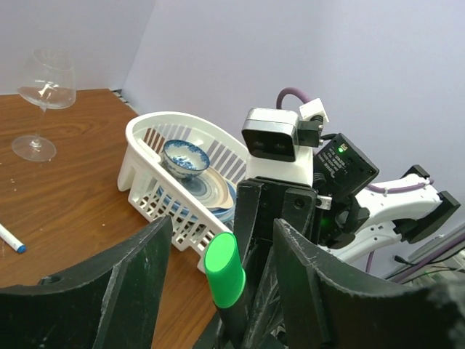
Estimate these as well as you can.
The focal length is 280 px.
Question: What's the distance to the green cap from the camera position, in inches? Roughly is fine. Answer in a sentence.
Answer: The z-distance from the camera to the green cap is 5 inches.

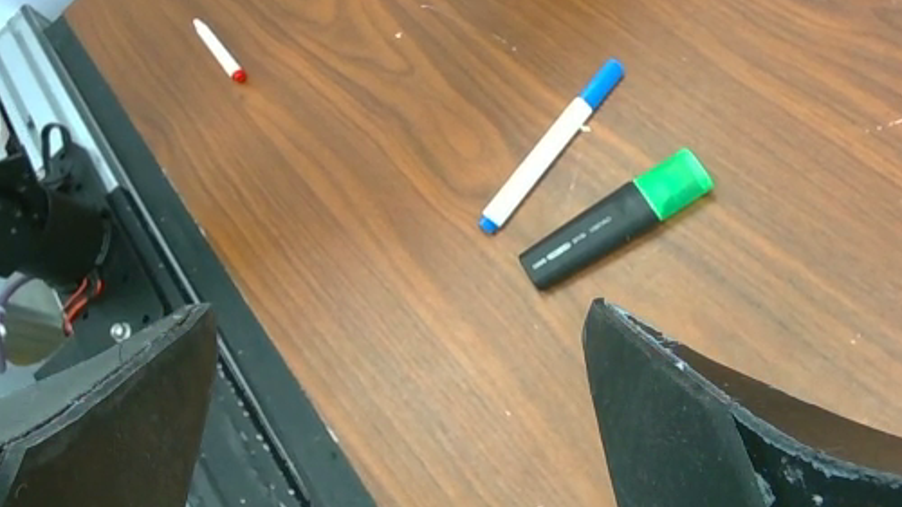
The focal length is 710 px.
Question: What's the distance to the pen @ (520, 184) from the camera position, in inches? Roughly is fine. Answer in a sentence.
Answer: The z-distance from the camera to the pen @ (520, 184) is 16 inches.

